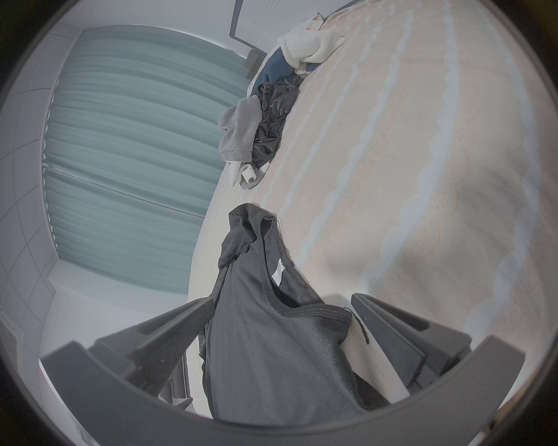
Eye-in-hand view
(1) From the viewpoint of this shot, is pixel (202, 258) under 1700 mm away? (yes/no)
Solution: yes
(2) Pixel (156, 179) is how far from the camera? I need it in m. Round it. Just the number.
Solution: 1.26
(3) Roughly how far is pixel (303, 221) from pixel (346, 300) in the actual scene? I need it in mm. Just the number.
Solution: 101
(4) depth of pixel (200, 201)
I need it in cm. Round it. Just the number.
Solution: 157
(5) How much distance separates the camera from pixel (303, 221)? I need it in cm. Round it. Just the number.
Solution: 18
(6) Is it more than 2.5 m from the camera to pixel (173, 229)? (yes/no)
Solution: no
